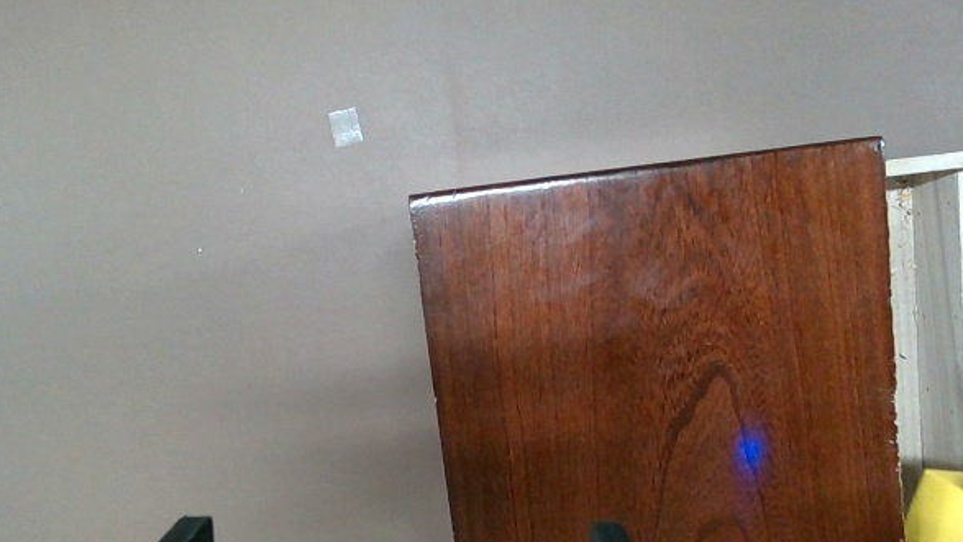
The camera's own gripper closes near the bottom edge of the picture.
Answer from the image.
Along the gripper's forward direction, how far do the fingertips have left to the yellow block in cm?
Looking down the gripper's axis, the fingertips are behind the yellow block by 22.2 cm.

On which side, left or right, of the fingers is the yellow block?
The lateral correction needed for the yellow block is to the right.

